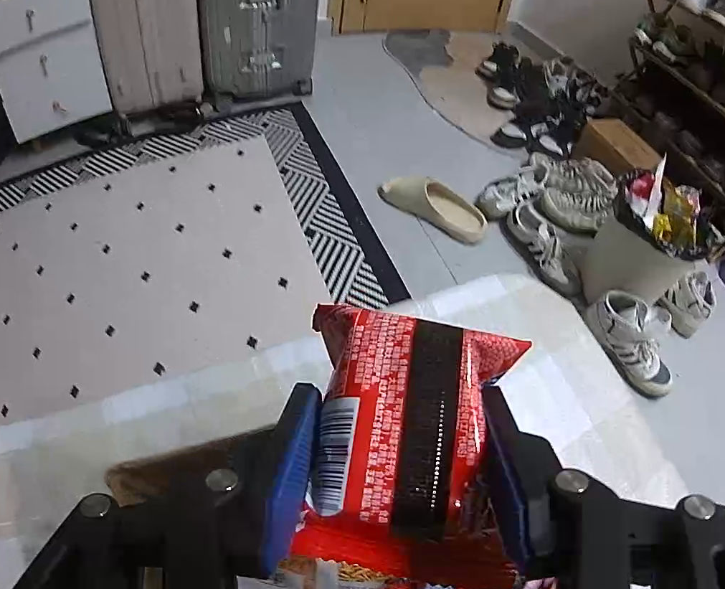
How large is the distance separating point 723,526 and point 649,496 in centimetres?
44.1

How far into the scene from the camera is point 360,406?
0.351 ft

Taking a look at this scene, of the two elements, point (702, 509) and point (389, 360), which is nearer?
point (702, 509)

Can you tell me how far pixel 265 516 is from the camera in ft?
0.232

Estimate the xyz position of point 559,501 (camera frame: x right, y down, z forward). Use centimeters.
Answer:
(3.5, 3.8, 6.9)

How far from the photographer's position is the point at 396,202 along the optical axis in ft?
4.513

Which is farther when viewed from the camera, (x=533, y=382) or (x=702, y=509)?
(x=533, y=382)

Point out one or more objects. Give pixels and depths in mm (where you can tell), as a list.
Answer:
- patterned rug [72,263]
- open cardboard box [158,471]
- bin [640,249]
- barcode [334,454]: 101 mm

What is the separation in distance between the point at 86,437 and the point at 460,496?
1.357ft

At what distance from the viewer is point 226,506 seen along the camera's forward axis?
0.073 metres

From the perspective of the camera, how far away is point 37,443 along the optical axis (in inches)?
13.78

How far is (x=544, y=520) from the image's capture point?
6.8 cm

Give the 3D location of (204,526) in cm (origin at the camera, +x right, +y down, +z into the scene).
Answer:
(-2.8, 4.0, 6.6)

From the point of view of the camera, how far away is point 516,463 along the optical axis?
0.083 m

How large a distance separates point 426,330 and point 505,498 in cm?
5.3

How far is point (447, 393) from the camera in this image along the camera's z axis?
0.107 metres

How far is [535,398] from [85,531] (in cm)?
44.0
